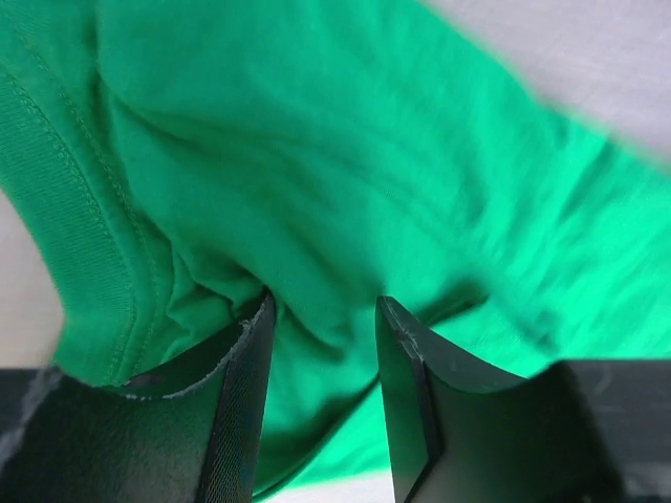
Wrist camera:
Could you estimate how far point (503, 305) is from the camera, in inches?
Estimated at 7.9 in.
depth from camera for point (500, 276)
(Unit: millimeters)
I'd estimate 191 mm.
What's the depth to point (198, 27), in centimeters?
About 11.0 cm from the camera.
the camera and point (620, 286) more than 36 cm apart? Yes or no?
no
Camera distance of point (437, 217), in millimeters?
I'd say 164 mm.
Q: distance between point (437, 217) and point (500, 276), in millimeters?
Best guess: 51 mm.
